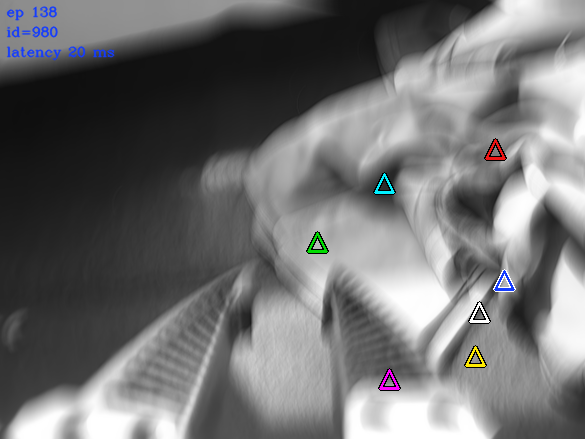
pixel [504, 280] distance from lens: 22.8 cm
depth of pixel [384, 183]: 27.6 cm
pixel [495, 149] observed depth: 25.5 cm
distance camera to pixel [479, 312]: 22.7 cm
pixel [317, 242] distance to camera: 27.1 cm
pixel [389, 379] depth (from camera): 8.5 cm
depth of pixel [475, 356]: 21.6 cm
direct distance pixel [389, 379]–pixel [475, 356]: 15.8 cm
